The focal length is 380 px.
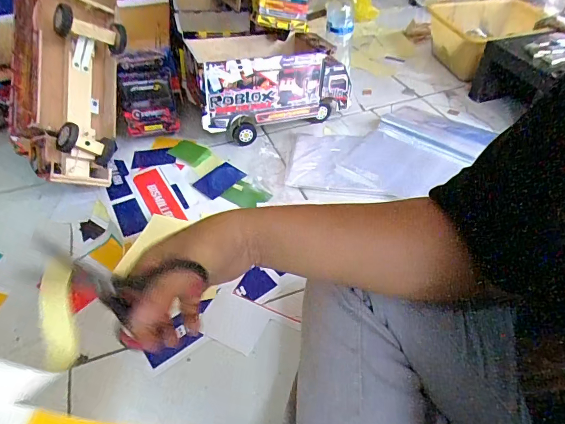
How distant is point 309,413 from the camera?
333mm

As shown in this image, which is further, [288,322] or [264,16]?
[264,16]

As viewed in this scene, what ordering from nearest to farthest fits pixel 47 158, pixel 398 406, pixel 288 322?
1. pixel 398 406
2. pixel 288 322
3. pixel 47 158

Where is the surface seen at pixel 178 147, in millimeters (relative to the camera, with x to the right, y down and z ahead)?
(-214, -132, 786)

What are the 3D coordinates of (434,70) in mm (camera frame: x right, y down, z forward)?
(420, -391, 1056)

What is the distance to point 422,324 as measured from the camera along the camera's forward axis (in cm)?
34.2

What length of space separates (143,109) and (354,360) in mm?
637

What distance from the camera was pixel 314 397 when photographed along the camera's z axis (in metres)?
0.34

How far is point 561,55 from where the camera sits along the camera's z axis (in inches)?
30.40

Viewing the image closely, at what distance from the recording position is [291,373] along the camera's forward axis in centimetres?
47.6

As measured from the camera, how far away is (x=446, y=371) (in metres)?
0.34

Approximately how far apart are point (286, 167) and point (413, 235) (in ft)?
1.48

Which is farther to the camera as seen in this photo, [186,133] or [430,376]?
[186,133]

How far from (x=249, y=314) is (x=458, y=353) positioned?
274 mm

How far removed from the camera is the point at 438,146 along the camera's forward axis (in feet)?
2.55

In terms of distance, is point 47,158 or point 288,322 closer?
point 288,322

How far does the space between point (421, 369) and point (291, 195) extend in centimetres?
41.1

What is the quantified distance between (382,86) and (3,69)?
0.81m

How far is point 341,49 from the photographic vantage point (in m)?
0.92

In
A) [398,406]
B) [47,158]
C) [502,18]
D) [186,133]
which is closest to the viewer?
[398,406]

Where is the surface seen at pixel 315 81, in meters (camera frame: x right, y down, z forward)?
(0.065, -0.262, 0.764)

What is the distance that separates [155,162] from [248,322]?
0.41 meters

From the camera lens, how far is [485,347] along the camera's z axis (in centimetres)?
33.1
